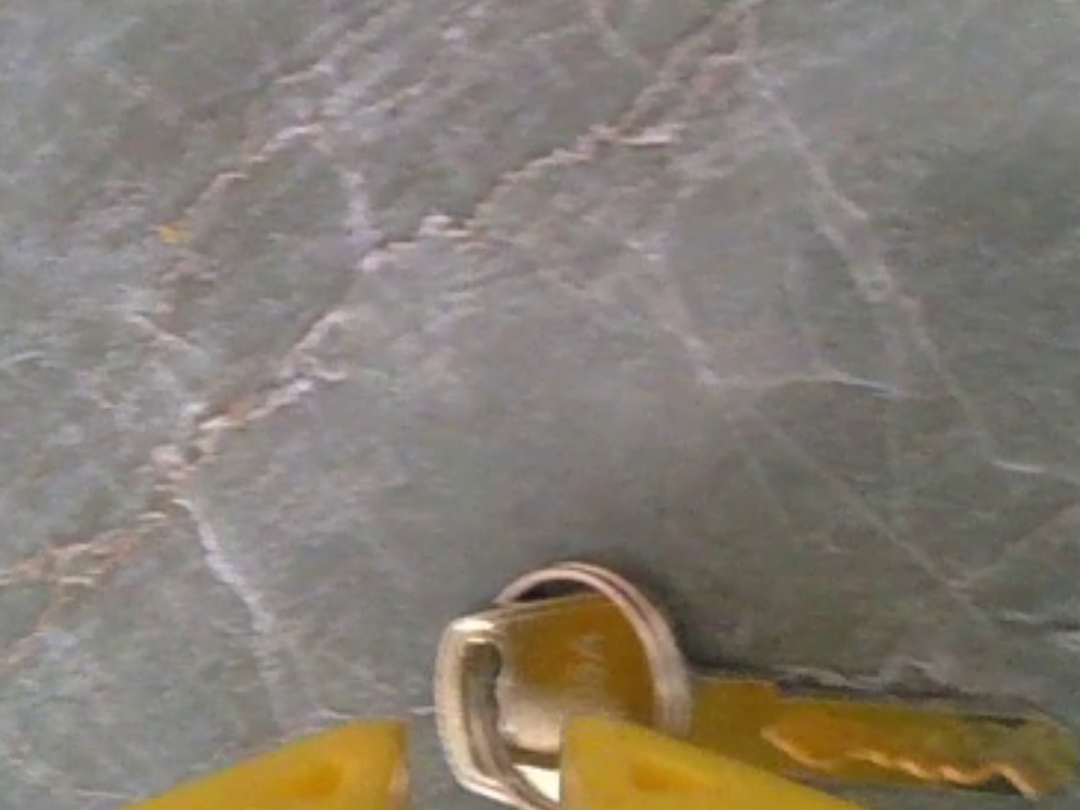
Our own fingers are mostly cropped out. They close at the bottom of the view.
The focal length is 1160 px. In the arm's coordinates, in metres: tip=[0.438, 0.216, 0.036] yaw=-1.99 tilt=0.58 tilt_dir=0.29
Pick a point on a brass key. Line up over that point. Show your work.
Brass key: pixel (767, 719)
Where the gripper would land: (543, 721)
Error right in the picture ≈ 0.020 m
Error up in the picture ≈ 0.002 m
Picture right, in the arm's axes = (cos(yaw), sin(yaw)) = (cos(-1.99), sin(-1.99)) = (-0.407, -0.913)
Picture up, in the arm's axes = (-sin(yaw), cos(yaw)) = (0.913, -0.407)
Move = error right × picture right + error up × picture up = 0.020 × (-0.407, -0.913) + 0.002 × (0.913, -0.407) = (-0.006, -0.019) m
Target = tip + move = (0.438, 0.216) + (-0.006, -0.019) = (0.432, 0.197) m
Length of the move = √((-0.006)² + (-0.019)²) = 0.01992 m
Lined up to begin with (within 0.02 m)? 0.01992 < 0.02, so yes
